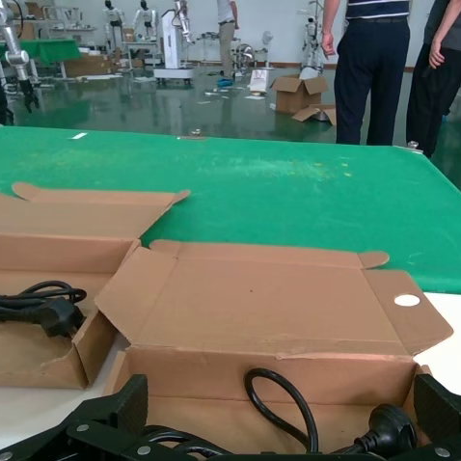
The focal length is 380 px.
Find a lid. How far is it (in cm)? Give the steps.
Location: (186, 296)
Opposite edges: (102, 291), (434, 309)
Size in pixels = sqrt((434 - 102)^2 + (309 - 291)^2) = 332 px
Real size ≈ 31.6 cm
Distance from the camera = focal length * real size / size in pixels = 380 * 31.6 / 332 = 36.2 cm
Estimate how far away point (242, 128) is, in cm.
355.7
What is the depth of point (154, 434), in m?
0.239
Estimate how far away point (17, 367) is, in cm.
34.4
